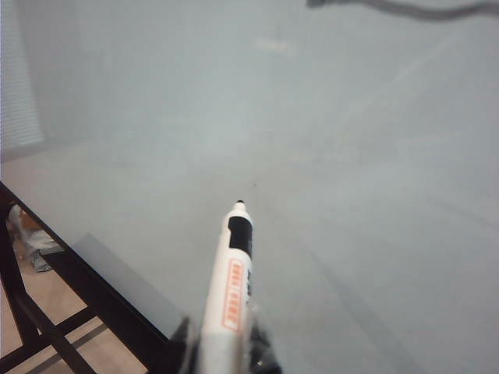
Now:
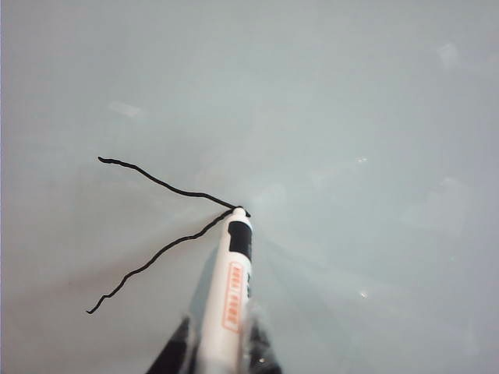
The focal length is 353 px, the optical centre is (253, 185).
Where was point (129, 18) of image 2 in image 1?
out of view
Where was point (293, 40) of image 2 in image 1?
out of view
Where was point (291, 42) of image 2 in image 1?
out of view
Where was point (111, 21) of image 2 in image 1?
out of view
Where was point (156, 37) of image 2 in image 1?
out of view
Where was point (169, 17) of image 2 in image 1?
out of view
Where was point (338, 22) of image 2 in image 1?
out of view
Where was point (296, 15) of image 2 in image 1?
out of view
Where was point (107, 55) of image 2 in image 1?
out of view
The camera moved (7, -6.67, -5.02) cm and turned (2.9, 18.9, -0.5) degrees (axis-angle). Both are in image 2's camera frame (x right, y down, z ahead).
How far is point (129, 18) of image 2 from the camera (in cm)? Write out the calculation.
Same point in image 1: out of view, so can't triangulate
Depth ≈ 22.7 cm
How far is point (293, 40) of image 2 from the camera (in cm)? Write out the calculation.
Same point in image 1: out of view, so can't triangulate
Depth ≈ 21.0 cm
